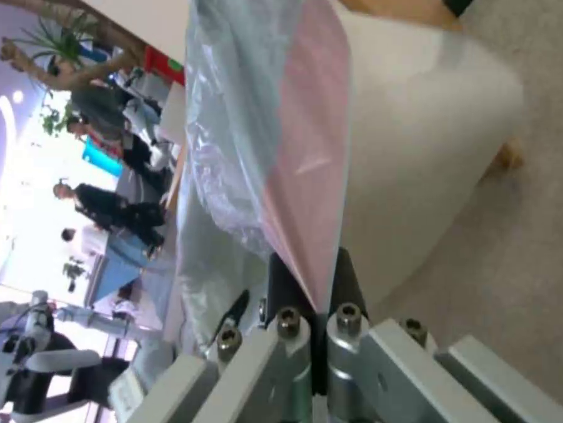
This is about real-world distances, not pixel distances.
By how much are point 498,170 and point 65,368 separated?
217.4 centimetres

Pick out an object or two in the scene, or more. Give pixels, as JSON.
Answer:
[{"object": "cream trash can", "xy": [419, 128]}, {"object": "pinkish-red band", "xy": [307, 173]}]

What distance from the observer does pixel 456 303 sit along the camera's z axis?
0.506m

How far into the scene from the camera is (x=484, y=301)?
0.470 meters

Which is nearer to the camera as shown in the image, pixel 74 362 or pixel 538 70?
pixel 538 70

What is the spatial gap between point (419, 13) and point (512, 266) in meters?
0.322

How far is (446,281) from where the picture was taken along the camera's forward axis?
53.1 centimetres

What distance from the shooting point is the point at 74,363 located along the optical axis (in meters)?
1.806

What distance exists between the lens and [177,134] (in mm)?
1178

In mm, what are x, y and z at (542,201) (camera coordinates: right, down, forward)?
(381, -11, 439)

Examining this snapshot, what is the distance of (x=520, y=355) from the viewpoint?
0.412 m

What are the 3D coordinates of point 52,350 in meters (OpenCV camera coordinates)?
(-1.326, 0.601, 1.746)

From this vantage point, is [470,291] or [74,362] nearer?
[470,291]

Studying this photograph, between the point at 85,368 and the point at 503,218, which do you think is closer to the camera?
the point at 503,218

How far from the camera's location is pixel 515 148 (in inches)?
18.56

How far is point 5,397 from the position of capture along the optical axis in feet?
4.812

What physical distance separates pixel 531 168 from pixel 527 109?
8.2 cm

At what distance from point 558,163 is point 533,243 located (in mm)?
93
